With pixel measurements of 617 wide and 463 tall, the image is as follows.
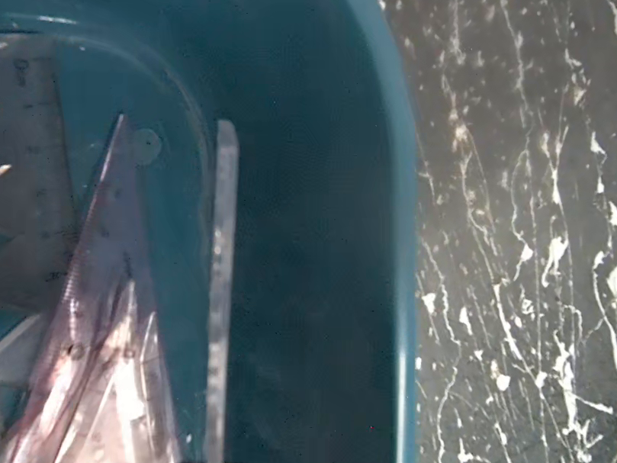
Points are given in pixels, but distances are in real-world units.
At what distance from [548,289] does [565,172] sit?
0.151 ft

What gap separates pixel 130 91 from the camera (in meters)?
0.12

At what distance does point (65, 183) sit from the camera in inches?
4.70

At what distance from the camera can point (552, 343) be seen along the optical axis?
24.2cm

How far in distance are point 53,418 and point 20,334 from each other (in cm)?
2.2

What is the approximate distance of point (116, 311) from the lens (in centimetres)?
13.0

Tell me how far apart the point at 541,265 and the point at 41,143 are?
19.9cm

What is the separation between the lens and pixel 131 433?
13.4cm

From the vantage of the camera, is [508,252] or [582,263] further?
[582,263]

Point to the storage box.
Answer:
[371, 134]

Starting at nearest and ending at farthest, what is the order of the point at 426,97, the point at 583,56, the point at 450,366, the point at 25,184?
the point at 25,184 < the point at 426,97 < the point at 450,366 < the point at 583,56

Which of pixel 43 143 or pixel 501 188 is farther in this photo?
pixel 501 188

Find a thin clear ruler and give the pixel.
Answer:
(223,270)

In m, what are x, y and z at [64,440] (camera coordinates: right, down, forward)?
(-0.063, 0.051, 0.125)

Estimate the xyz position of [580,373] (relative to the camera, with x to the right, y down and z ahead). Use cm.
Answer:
(11.5, 5.8, 25.5)

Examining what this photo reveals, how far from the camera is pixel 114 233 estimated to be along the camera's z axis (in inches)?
5.03

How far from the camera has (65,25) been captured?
4.47 inches

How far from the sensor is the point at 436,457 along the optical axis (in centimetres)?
21.0

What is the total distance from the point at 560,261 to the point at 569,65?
7.6 centimetres
